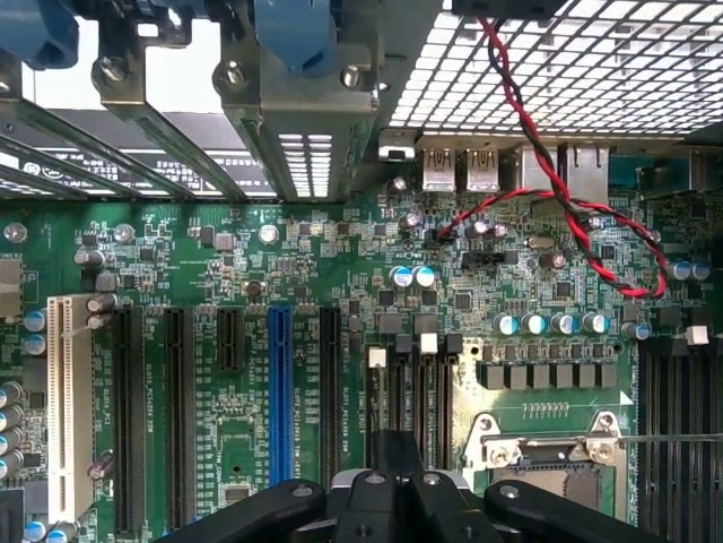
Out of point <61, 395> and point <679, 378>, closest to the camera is point <61, 395>.
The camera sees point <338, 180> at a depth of 0.145 metres.
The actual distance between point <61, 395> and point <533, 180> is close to 0.199 metres.
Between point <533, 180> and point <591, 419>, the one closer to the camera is point <533, 180>.
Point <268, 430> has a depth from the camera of 0.185 metres.
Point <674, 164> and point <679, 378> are 0.096 metres apart.
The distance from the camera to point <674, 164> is 0.183 metres.
